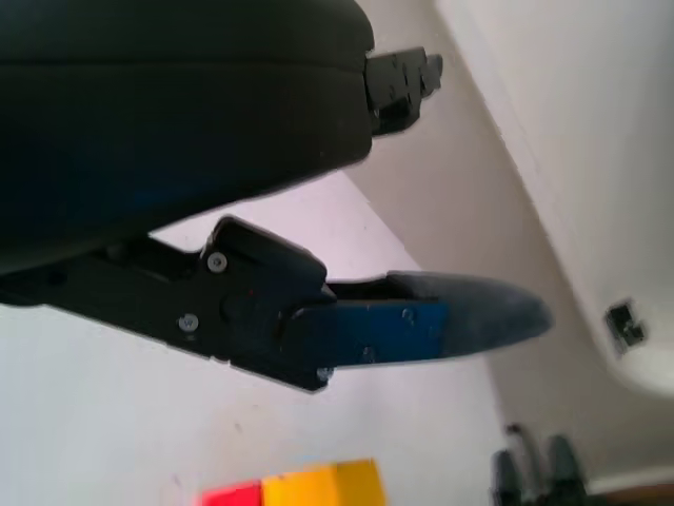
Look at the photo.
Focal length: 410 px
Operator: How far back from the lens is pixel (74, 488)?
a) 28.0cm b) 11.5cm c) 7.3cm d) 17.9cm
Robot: d
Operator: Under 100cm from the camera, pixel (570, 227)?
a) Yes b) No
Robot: a
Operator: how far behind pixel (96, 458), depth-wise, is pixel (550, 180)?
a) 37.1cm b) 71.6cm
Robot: a
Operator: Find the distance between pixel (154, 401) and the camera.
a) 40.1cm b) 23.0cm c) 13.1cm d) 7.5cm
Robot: b
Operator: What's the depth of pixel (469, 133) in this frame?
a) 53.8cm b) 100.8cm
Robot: a
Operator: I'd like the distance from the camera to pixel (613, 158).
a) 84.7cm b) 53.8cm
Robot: b
